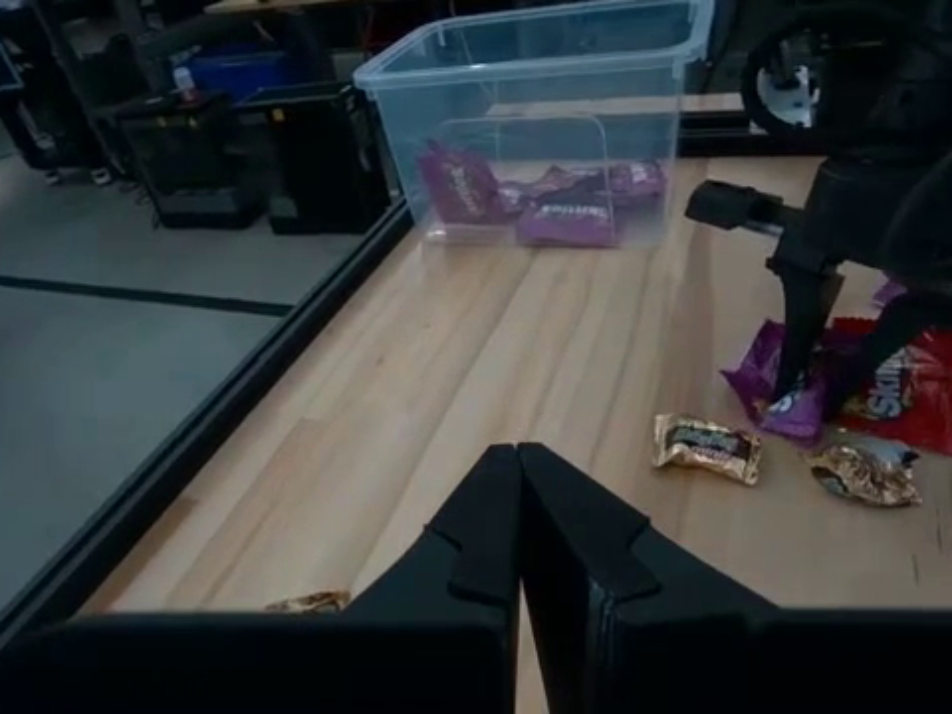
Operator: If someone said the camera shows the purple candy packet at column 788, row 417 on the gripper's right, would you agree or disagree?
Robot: agree
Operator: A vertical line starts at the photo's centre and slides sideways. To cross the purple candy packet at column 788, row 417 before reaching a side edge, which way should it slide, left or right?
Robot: right
